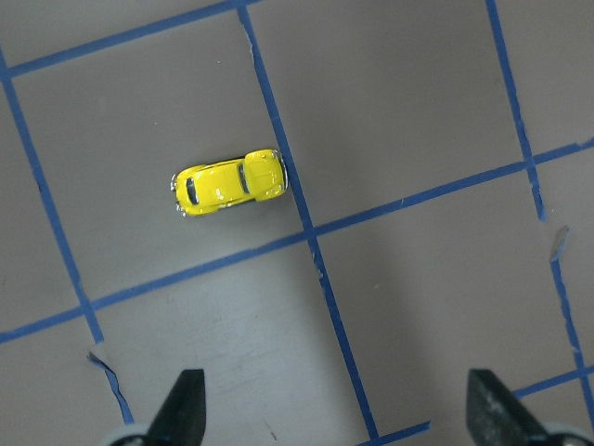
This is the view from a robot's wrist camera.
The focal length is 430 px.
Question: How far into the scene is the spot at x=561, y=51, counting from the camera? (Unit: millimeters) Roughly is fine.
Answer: 442

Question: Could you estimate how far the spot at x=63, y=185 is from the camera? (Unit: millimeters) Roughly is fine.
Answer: 427

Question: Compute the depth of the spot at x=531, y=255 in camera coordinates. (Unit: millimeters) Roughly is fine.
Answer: 460

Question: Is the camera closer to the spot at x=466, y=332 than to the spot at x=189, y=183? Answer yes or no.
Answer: No.

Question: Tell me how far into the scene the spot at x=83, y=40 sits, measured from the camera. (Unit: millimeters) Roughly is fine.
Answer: 415

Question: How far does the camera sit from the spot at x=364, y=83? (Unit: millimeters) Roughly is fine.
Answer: 434

